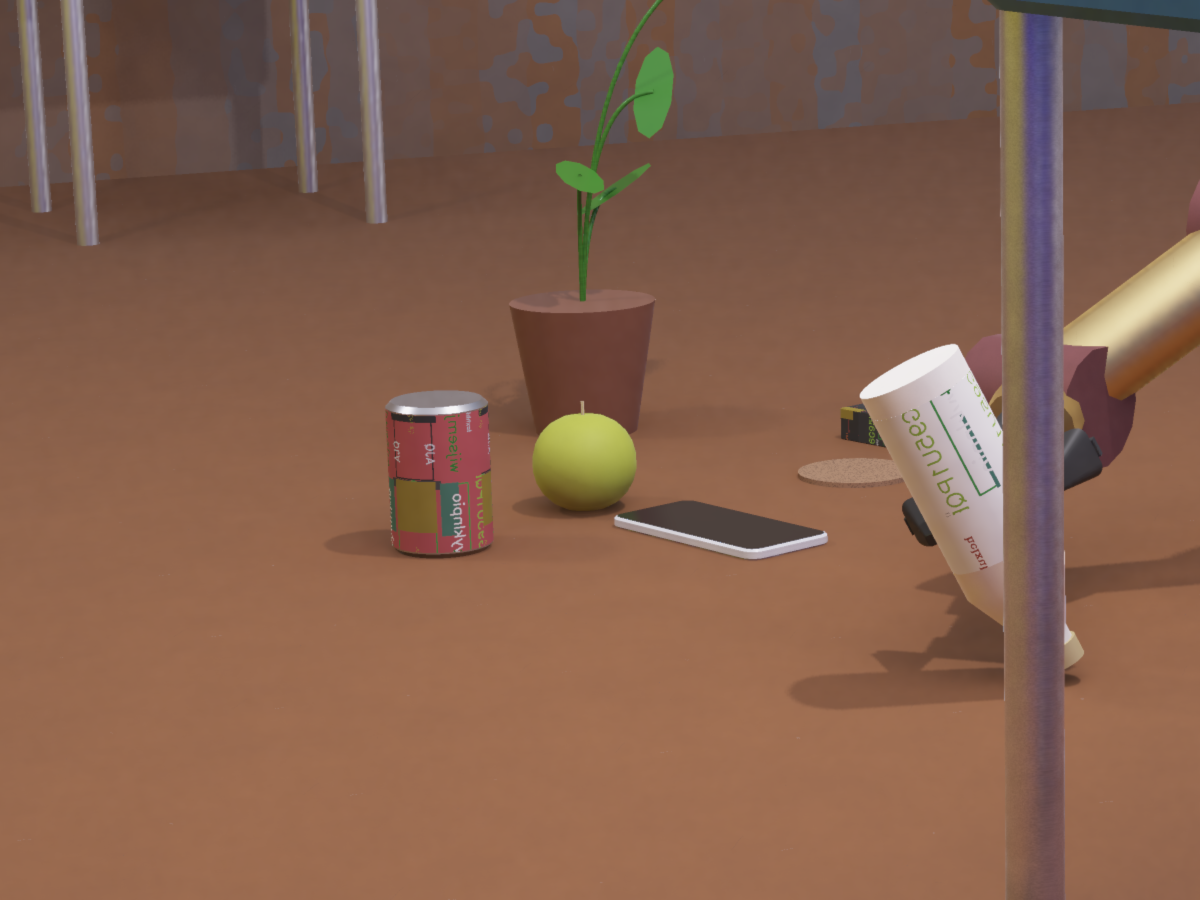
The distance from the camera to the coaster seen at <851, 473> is 2.4 meters.
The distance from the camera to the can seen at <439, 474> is 2.2 meters.
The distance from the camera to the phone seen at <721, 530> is 2.2 meters.
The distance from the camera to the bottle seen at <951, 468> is 1.8 meters.
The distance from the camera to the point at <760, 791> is 1.7 meters.
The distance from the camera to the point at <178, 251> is 3.8 meters.
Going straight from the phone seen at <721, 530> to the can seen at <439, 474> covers 0.2 meters.
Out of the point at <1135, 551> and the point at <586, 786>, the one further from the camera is the point at <1135, 551>.
